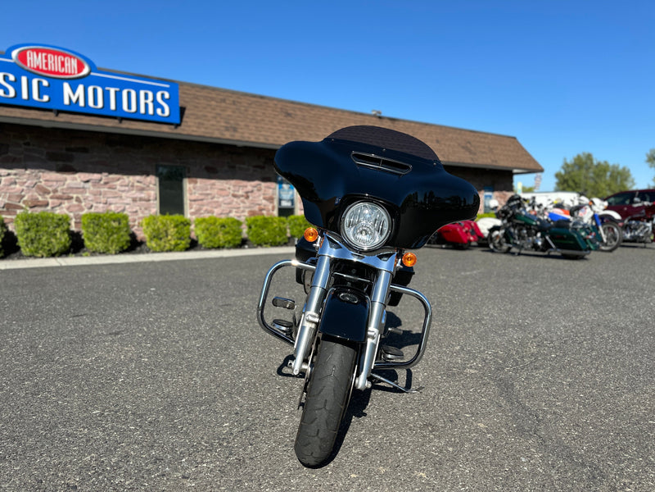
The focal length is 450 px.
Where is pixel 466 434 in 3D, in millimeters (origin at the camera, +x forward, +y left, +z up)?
(2666, -815, -1104)

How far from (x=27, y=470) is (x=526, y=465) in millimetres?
2513

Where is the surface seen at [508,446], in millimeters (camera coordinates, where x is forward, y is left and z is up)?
(2537, -1014, -1119)

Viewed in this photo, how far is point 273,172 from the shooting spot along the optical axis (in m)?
14.5

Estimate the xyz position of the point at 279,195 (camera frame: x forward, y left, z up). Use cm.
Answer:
(1472, 155, 163)

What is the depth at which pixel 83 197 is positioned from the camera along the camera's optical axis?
38.0 ft

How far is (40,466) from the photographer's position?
2.26m

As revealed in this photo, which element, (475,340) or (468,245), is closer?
(475,340)

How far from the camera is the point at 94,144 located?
38.3 feet

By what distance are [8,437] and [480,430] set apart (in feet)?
8.81

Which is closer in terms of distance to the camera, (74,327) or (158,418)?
(158,418)

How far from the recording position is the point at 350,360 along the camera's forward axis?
2.30m

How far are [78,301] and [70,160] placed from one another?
7.19 m

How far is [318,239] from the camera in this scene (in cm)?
313

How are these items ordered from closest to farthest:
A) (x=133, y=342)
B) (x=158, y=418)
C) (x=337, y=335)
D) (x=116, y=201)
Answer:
(x=337, y=335) → (x=158, y=418) → (x=133, y=342) → (x=116, y=201)

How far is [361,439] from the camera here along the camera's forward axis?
259 cm

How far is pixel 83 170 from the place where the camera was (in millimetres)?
11586

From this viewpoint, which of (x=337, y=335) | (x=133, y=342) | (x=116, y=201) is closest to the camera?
(x=337, y=335)

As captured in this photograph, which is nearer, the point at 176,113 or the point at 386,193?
the point at 386,193

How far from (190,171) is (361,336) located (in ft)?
39.1

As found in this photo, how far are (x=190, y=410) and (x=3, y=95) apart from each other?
1041cm

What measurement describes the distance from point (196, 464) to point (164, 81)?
11.8 meters

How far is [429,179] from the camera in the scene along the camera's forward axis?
2.57 metres
